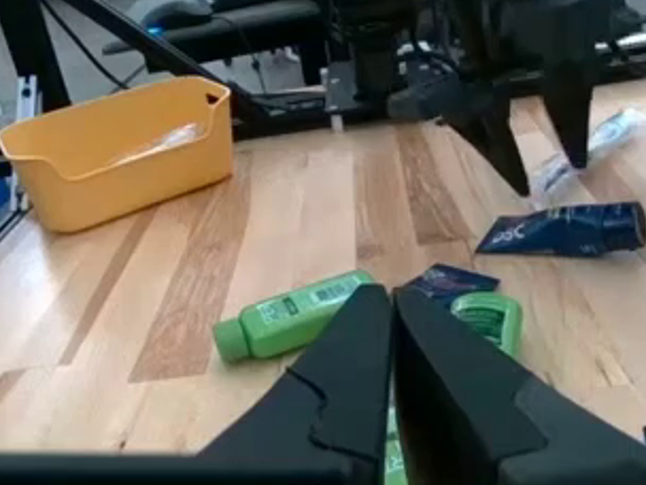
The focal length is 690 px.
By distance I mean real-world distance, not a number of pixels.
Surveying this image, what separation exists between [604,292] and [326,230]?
213 mm

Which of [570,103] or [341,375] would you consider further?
[570,103]

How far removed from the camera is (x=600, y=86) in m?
0.725

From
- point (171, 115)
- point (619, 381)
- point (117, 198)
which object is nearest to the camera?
point (619, 381)

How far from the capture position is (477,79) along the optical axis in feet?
1.429

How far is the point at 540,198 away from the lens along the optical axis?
20.38 inches

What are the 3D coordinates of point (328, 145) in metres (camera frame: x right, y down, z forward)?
(0.005, -0.099, 0.699)

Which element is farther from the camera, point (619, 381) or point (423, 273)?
point (423, 273)

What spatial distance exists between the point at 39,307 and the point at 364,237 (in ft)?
0.796

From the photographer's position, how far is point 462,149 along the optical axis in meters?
0.632

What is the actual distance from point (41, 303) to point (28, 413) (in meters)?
0.130

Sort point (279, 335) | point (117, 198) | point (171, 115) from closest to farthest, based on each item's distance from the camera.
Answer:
point (279, 335) → point (117, 198) → point (171, 115)

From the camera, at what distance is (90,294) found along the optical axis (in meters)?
0.509

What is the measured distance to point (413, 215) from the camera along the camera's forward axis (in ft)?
1.744

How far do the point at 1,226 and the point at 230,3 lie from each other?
2.307 feet

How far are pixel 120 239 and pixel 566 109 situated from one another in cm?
37.0

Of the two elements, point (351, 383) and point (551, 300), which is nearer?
point (351, 383)

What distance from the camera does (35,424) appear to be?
385 millimetres

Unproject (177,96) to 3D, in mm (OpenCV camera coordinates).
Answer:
(-150, -151, 703)

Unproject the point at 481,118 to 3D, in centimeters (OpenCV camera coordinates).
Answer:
(10.4, -8.2, 44.7)

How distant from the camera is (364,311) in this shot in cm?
9.4

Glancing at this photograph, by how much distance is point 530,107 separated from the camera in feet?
2.270
